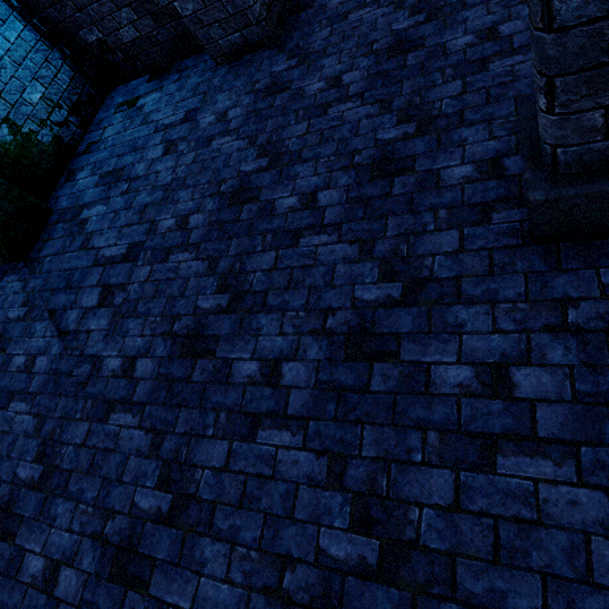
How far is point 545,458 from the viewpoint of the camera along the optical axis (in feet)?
6.68

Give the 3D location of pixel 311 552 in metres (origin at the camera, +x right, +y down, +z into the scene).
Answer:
(0.05, 1.35, 2.44)

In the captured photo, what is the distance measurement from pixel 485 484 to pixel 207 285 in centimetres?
264

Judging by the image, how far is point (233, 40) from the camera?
16.8ft

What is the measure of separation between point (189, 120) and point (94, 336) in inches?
114

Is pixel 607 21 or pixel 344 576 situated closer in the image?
pixel 607 21

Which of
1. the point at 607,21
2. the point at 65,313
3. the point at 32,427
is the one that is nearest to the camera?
the point at 607,21

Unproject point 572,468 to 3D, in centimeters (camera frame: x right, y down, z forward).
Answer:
(127, 77, 196)

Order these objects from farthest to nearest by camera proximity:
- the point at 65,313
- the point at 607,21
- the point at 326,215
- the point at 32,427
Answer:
the point at 65,313, the point at 32,427, the point at 326,215, the point at 607,21

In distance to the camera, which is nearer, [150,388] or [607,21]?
[607,21]

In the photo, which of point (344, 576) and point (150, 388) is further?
point (150, 388)

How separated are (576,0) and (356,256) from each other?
2016 millimetres

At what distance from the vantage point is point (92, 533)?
3284mm

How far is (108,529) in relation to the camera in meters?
3.23

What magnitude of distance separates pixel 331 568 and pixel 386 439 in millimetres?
711

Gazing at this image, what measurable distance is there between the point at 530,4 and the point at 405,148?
193 centimetres

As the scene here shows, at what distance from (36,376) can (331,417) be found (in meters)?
3.32

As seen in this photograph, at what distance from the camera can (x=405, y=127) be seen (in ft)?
11.1

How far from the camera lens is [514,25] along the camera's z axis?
324 cm

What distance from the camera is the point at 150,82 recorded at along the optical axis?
6.39m

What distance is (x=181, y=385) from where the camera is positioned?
3.45m

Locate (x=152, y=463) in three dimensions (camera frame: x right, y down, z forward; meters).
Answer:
(-1.09, 1.13, 3.27)

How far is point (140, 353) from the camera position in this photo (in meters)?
3.85
